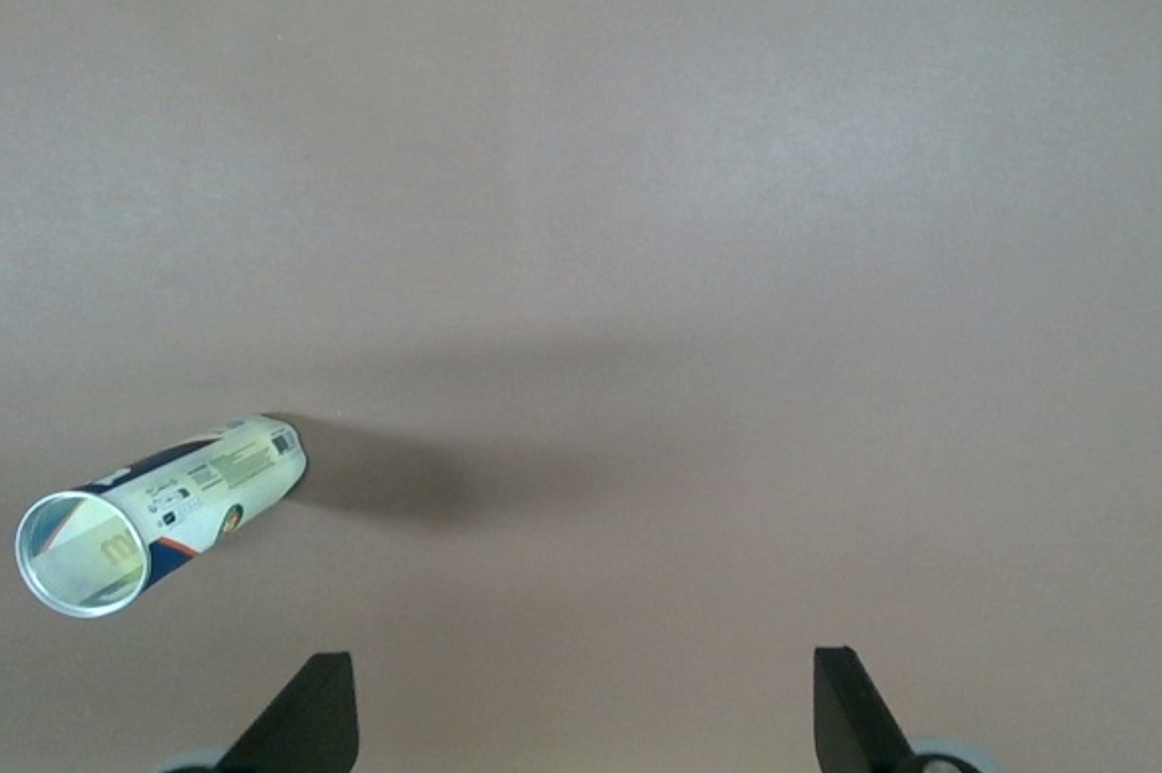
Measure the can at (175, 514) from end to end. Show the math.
Real span ≈ 20.4 cm
Opposite edges: (23, 577), (304, 462)
Apparent span = √((304 - 23)² + (577 - 462)²) = 304 px
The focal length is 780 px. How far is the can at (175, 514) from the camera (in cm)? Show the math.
Depth = focal length × real span / apparent span = 780 × 20.4 / 304 = 52.3 cm
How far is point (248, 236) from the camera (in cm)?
60.8
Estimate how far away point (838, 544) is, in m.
0.63
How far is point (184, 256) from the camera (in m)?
0.61
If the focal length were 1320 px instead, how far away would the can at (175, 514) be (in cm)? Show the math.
Depth = focal length × real span / apparent span = 1320 × 20.4 / 304 = 88.6 cm
